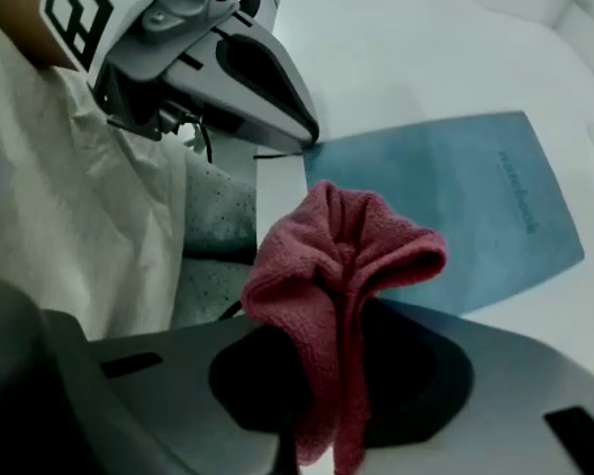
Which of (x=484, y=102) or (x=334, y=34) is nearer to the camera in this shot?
(x=484, y=102)

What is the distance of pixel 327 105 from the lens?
158 mm

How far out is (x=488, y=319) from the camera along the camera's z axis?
9.7 cm

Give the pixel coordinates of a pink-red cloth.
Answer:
(340,257)

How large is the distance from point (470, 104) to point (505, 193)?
0.097 m

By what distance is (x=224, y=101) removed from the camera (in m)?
0.092

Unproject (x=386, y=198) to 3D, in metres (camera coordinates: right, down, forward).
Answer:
(0.063, -0.027, 0.127)

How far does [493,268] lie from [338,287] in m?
0.114

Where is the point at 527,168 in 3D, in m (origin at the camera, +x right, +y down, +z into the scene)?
(0.185, -0.051, 0.085)

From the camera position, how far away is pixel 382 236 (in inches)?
3.65

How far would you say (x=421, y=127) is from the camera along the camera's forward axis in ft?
0.408

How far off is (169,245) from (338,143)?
0.625 feet

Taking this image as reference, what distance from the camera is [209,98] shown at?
0.088 meters

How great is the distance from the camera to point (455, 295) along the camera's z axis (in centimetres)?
10.5

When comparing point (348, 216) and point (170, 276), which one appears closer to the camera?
point (348, 216)

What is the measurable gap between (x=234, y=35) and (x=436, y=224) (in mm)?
186

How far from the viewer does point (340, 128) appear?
5.89 inches

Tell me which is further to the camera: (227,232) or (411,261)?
(227,232)
